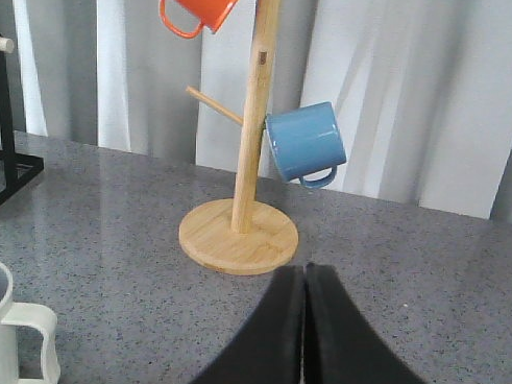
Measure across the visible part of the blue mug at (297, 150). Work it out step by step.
Physical size ≈ 6.8 cm
Edge pixels: (273, 156), (341, 140)
Size in the image = √((341 - 273)² + (156 - 140)²) = 70 px
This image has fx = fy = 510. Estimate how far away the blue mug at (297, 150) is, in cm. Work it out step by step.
Distance = focal length × physical size / size in the image = 510 × 6.8 / 70 = 49.5 cm
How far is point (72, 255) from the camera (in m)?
0.50
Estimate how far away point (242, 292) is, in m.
0.49
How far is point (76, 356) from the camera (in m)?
0.40
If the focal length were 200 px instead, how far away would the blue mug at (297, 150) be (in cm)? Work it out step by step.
Distance = focal length × physical size / size in the image = 200 × 6.8 / 70 = 19.4 cm
